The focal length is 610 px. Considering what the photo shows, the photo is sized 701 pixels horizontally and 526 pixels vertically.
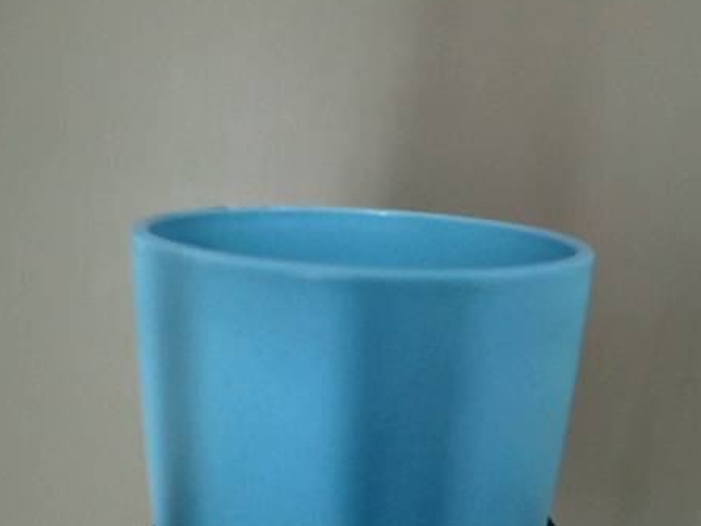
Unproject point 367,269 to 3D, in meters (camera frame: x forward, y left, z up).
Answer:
(0.077, -0.002, -0.001)

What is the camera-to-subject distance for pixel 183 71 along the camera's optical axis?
39.0 cm

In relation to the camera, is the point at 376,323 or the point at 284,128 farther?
the point at 284,128

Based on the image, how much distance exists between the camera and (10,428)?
0.396m

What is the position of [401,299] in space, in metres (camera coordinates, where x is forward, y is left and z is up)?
(0.077, -0.007, -0.005)

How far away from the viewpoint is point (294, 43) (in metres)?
0.391

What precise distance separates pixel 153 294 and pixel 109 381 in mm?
341

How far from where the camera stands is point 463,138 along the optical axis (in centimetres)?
39.8

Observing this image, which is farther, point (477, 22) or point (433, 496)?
point (477, 22)

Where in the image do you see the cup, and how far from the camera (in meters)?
[365,417], 0.078 meters

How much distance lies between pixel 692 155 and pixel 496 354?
375 mm

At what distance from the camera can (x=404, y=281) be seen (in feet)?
0.253

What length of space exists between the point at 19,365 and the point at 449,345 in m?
0.383

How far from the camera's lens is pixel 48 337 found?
1.294ft

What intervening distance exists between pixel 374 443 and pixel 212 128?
0.342 m

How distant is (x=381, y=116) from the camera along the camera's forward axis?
0.395 meters

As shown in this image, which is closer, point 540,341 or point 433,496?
point 433,496

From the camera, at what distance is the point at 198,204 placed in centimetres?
39.4
